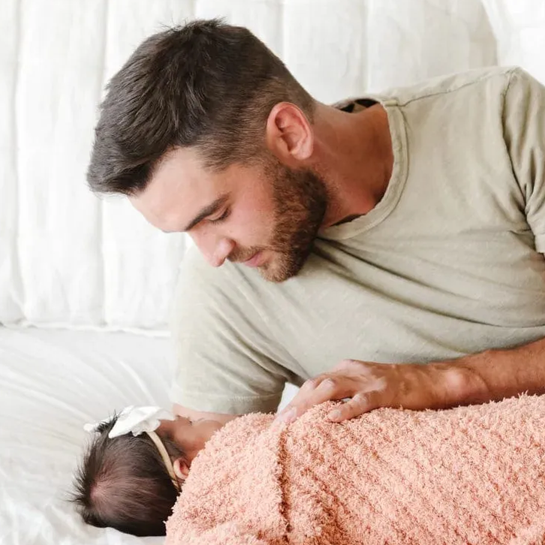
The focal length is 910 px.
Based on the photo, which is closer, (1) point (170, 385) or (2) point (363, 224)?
(2) point (363, 224)

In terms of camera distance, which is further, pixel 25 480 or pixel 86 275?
pixel 86 275

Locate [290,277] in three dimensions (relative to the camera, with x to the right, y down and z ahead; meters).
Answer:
(0.02, 0.01, 1.27)

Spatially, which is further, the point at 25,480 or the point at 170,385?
the point at 170,385

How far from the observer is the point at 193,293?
1344 mm

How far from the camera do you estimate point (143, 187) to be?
1.14 m

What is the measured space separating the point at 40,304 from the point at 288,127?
2.04ft

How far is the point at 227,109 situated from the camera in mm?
1144

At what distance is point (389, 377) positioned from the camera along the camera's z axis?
1.16m

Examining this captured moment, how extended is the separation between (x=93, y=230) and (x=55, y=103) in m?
0.22

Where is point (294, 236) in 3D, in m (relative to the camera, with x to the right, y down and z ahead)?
(0.03, -0.05, 1.21)

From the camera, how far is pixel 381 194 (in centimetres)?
127

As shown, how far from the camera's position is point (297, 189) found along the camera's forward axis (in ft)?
3.92

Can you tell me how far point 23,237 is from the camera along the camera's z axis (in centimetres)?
154

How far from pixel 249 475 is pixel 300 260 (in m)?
0.33

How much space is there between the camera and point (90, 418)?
1.41 metres

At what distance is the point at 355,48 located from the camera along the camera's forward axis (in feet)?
4.92

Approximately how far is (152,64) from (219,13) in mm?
404

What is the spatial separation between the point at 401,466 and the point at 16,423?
62cm

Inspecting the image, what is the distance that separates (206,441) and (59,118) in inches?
24.4

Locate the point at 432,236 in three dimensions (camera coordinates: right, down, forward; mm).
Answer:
(216, -49, 1229)
